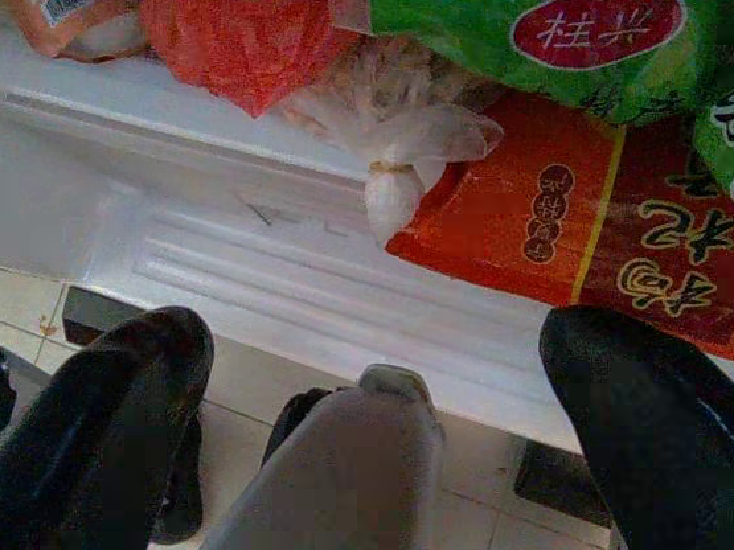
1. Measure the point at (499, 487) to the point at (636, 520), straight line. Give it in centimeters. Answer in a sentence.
The straight-line distance between the point at (499, 487) and the point at (636, 520) is 50.8 centimeters.
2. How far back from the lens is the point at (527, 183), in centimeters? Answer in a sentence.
From the viewpoint of this photo, the point at (527, 183) is 17.5 centimeters away.
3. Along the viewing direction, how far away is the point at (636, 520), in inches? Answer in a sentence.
The point at (636, 520) is at a depth of 3.0 inches.
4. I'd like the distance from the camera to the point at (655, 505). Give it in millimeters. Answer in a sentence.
The camera is separated from the point at (655, 505) by 73 millimeters.
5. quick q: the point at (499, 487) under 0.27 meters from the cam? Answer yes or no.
no
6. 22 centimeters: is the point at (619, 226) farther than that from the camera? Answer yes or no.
no
